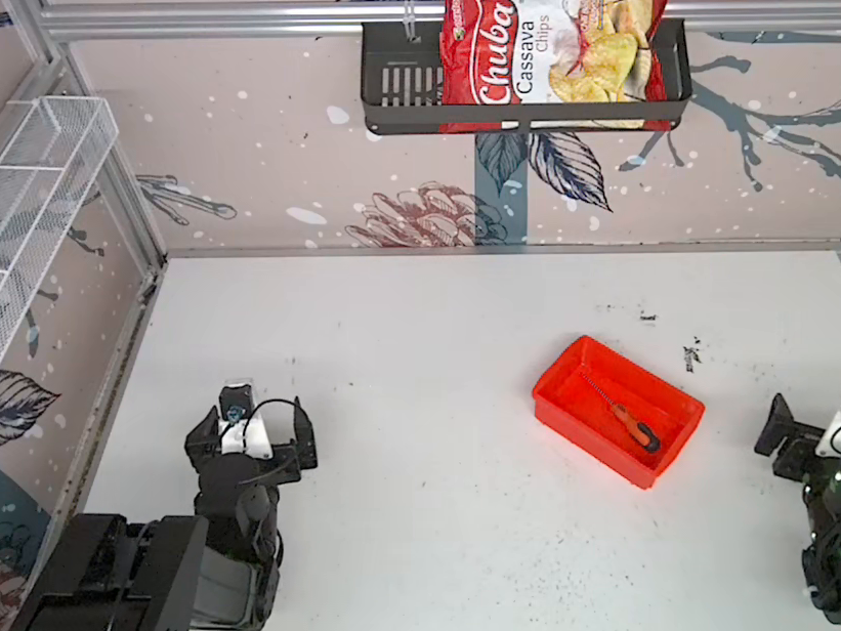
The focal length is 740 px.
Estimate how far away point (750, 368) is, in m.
1.079
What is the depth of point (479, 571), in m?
0.902
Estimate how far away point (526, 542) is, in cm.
91.4
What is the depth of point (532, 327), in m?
1.132
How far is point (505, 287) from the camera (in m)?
1.209
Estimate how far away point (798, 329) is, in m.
1.130
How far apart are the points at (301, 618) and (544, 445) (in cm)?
37.2
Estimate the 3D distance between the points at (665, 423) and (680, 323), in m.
0.196
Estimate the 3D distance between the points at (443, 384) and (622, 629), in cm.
39.8
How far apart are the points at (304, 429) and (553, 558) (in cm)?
33.7
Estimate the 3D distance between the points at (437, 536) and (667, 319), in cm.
48.7
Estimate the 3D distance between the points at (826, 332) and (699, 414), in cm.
30.8
